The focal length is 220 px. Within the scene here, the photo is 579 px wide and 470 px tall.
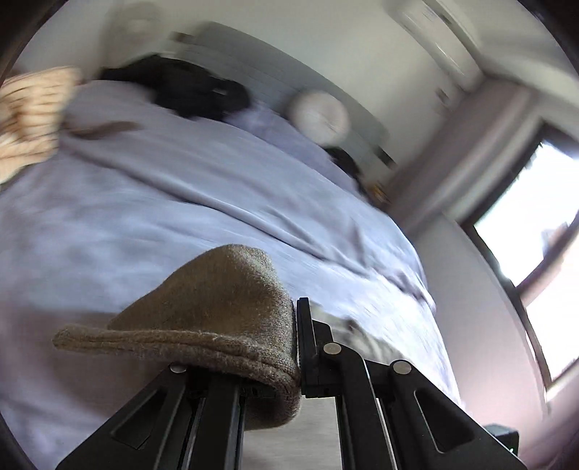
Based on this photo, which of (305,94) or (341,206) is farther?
(305,94)

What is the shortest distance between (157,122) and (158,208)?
1.129ft

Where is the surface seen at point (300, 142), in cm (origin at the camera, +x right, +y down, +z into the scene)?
(5.5, -57.7, 113.7)

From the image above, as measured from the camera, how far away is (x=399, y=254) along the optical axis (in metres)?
0.828

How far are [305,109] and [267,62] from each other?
16.63 inches

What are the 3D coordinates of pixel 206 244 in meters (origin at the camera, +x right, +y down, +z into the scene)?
(-0.134, -0.003, 0.337)

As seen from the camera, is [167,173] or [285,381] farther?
[167,173]

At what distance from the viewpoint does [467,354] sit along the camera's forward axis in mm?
786

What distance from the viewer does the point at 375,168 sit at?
1.687 m

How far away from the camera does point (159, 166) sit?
0.371 m

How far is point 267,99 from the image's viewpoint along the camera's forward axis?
1.167m

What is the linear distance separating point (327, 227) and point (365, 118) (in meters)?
1.177

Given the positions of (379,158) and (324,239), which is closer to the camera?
(324,239)

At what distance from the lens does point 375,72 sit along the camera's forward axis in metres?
1.153

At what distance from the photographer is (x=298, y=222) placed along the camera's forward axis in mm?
554

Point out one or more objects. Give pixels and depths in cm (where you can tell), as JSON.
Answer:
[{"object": "cream striped garment", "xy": [29, 119]}, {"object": "window", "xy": [536, 246]}, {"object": "round white cushion", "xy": [320, 116], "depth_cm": 117.3}]

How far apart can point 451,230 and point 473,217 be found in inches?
9.43

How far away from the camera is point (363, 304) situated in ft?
1.585
